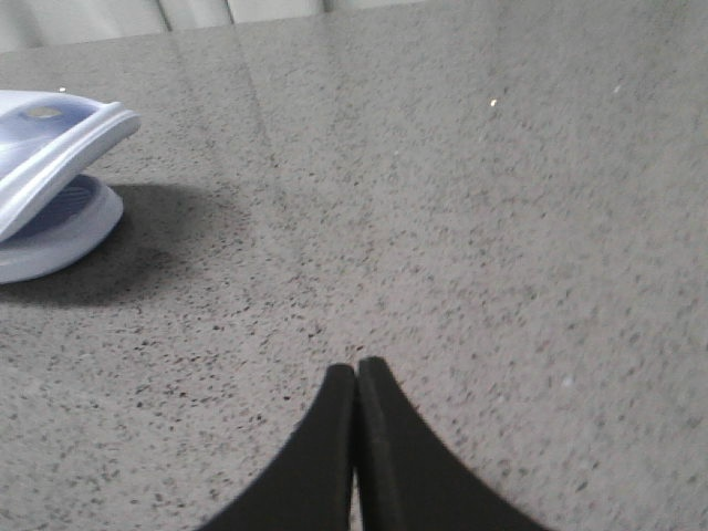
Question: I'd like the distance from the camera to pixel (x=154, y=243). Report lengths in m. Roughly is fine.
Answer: About 0.30 m from the camera.

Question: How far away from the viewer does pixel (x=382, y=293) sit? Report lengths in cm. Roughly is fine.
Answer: Maybe 24 cm.

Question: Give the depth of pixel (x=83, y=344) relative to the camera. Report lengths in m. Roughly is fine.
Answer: Roughly 0.25 m from the viewpoint.

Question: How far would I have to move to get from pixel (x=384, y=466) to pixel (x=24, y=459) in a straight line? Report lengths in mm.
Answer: Roughly 190 mm.

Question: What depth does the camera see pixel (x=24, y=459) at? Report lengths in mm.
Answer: 206 mm, roughly.

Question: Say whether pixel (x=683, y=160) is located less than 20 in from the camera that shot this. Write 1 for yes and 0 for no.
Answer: 1

